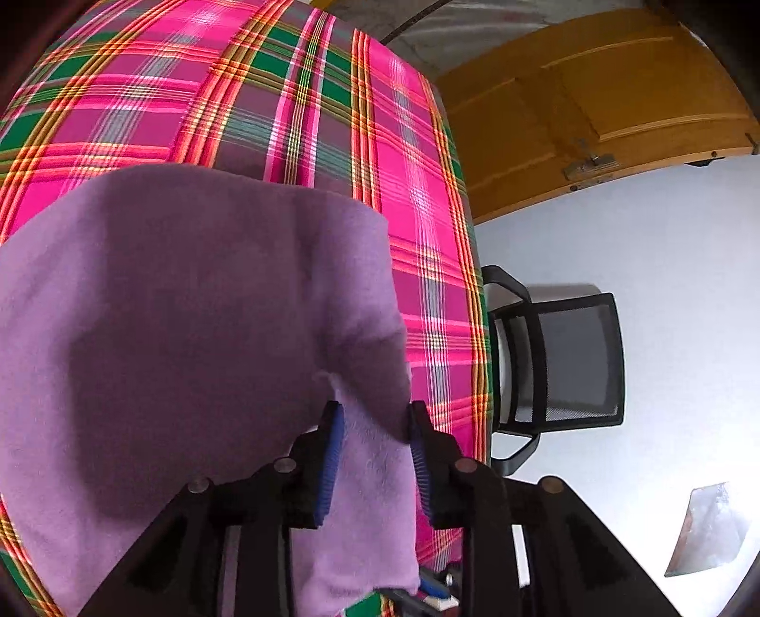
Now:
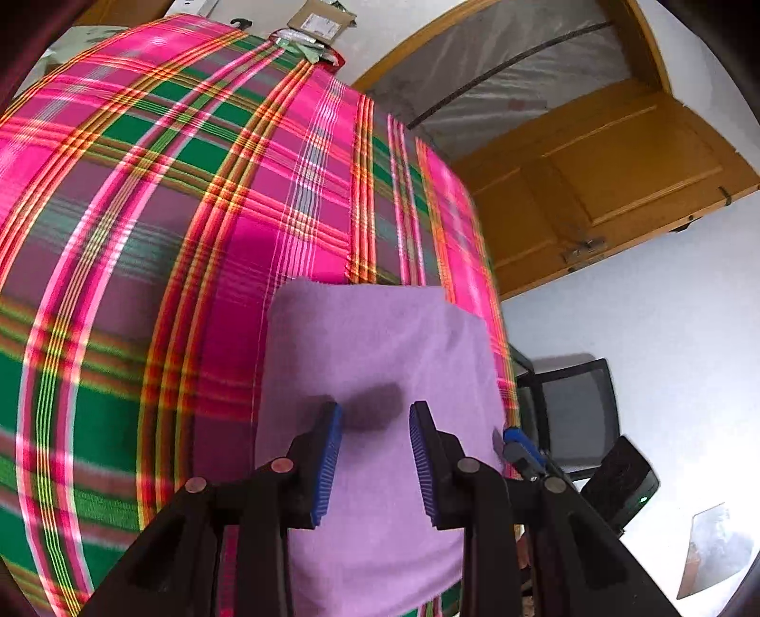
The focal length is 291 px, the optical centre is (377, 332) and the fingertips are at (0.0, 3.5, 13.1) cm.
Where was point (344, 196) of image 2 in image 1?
[182, 100]
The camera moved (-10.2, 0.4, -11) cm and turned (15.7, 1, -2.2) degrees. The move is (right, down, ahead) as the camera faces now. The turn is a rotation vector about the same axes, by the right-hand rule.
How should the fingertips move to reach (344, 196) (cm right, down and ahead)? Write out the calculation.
Same point in image 1: (182, 100)
Lens distortion: too large to triangulate
Depth ≈ 26.9 cm
Right of the camera ≈ -3.3 cm
Down from the camera ≈ -13.8 cm
Offset = (right, down, depth) - fingertips = (-3.3, -13.8, 26.9) - (0.0, 3.5, 13.1) = (-3.3, -17.3, 13.8) cm
Between the fingers? no
